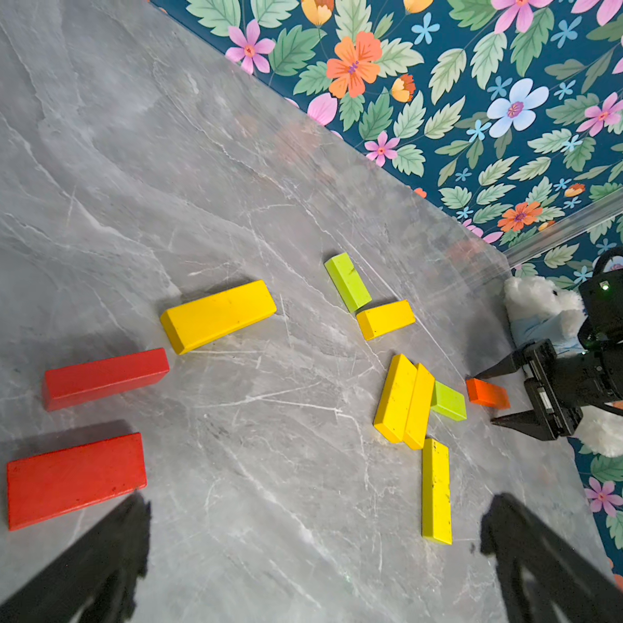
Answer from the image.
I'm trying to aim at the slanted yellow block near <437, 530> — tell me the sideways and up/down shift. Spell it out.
right one hundred seven millimetres / down two hundred thirty-five millimetres
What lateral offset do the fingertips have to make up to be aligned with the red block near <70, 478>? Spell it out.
left one hundred thirty-three millimetres
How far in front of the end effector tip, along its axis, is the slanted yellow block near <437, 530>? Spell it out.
one hundred forty-seven millimetres
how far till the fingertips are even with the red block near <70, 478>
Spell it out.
sixty-four millimetres
